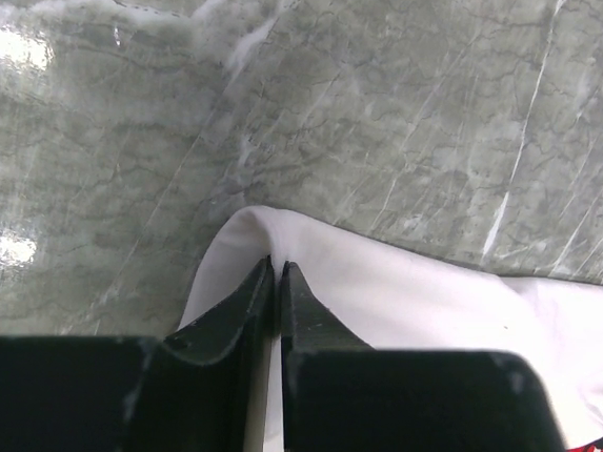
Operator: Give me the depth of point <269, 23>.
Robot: It's about 13.0cm away.
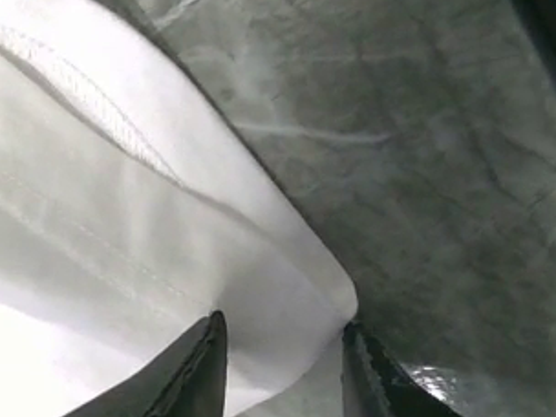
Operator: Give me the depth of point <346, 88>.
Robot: It's about 13.4cm away.
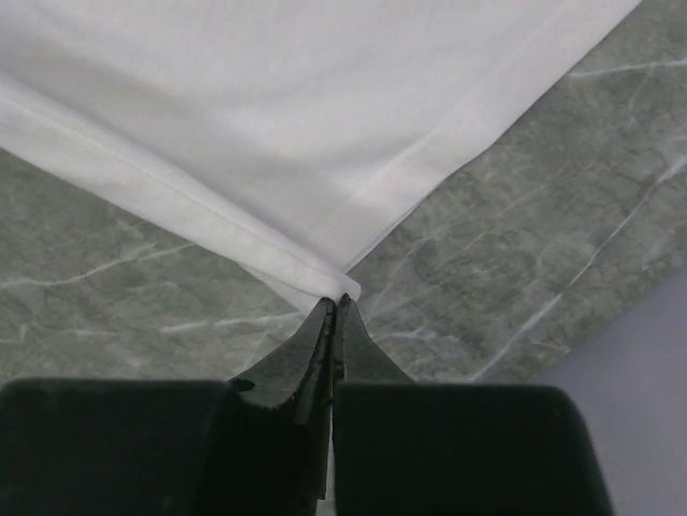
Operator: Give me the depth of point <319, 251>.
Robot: It's about 22.1cm away.
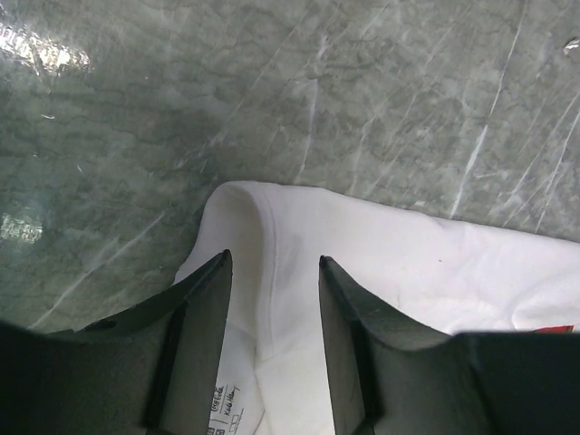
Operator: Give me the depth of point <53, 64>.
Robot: It's about 12.5cm away.
